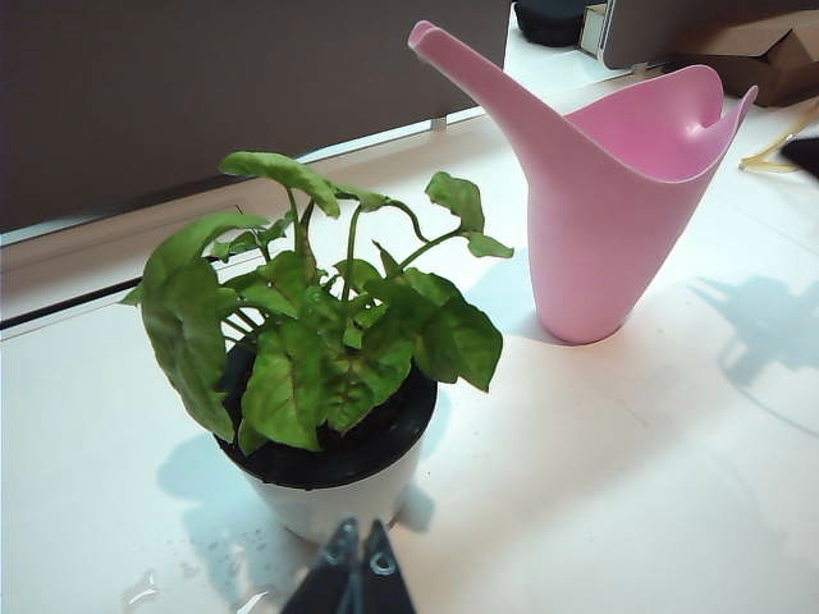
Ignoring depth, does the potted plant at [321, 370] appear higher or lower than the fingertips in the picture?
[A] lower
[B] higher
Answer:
[B] higher
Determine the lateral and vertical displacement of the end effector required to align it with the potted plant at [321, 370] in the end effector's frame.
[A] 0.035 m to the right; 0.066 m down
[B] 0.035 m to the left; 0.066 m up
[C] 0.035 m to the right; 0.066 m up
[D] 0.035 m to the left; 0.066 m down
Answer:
[D] 0.035 m to the left; 0.066 m down
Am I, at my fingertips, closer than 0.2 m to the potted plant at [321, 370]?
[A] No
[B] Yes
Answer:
[B] Yes
